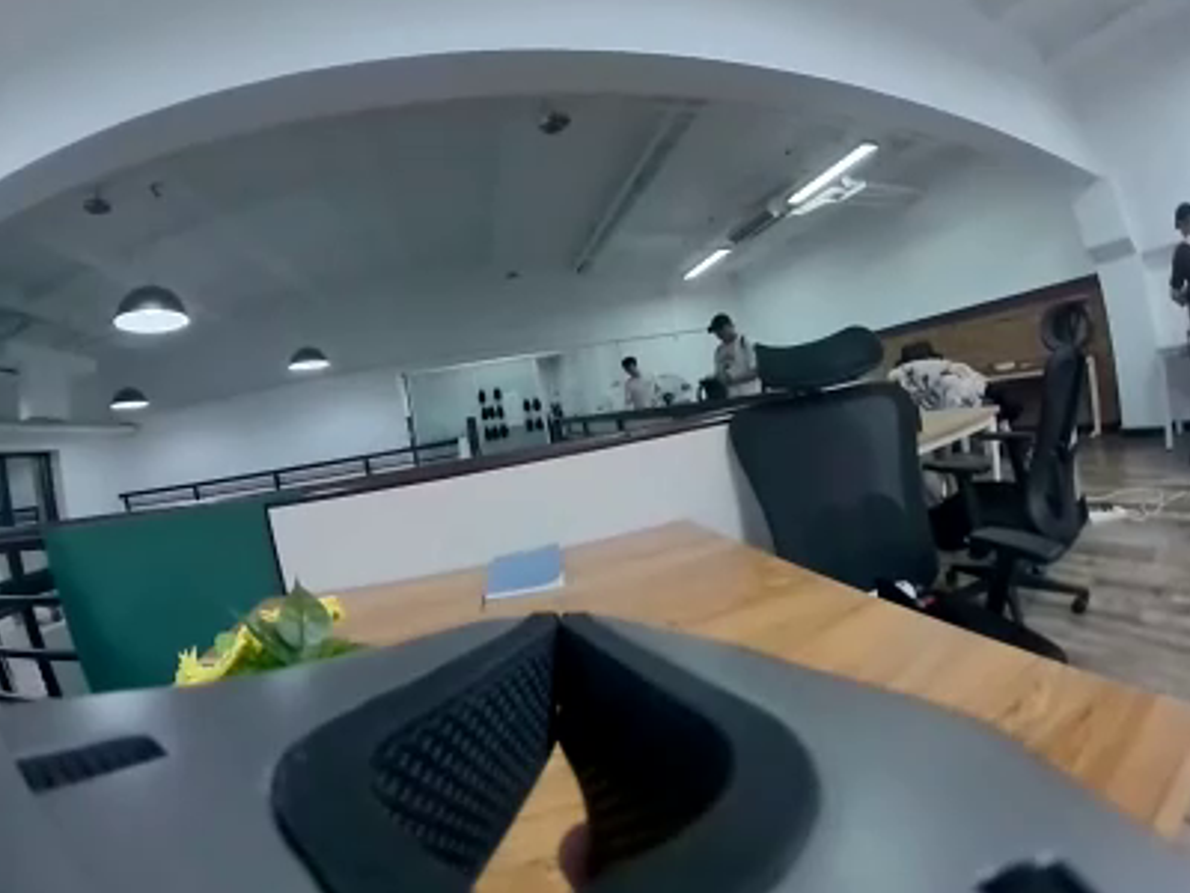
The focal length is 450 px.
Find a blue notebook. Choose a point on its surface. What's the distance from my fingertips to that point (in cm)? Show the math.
Where the fingertips would meet: pixel (531, 607), depth ≈ 10.7 cm
Blue notebook: pixel (522, 573), depth ≈ 82.4 cm
Ahead = object depth - fingertip depth = 82.4 - 10.7 = 71.7 cm
Right of the fingertips ≈ -6.4 cm
Down from the fingertips ≈ 28.5 cm
Distance = √(ahead² + right² + down²) = √(71.7² + (-6.4)² + 28.5²) = 77.4 cm
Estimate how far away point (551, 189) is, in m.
4.552
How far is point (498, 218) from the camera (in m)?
4.941
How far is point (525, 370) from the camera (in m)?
5.941
